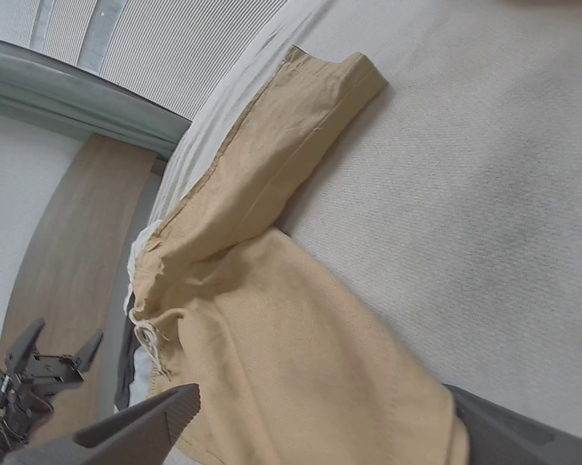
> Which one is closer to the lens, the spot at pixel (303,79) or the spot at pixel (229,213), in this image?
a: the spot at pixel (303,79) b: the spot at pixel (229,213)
b
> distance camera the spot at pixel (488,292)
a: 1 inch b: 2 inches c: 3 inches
c
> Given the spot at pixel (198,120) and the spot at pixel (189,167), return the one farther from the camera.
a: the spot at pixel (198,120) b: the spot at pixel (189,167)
a
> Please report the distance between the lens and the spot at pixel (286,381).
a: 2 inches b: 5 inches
b
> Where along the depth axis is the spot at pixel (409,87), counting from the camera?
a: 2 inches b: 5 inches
b
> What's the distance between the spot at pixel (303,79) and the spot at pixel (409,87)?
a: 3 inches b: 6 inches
b
